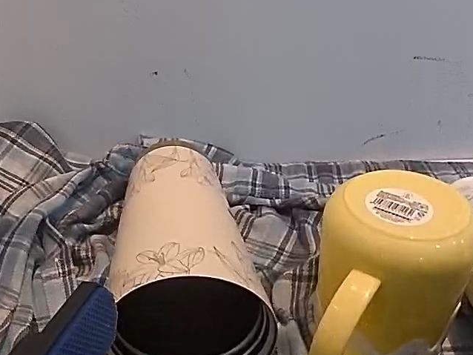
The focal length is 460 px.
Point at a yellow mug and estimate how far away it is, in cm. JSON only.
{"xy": [399, 236], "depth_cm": 19.9}
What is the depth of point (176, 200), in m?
0.237
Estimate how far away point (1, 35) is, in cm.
32.5
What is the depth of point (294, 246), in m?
0.330
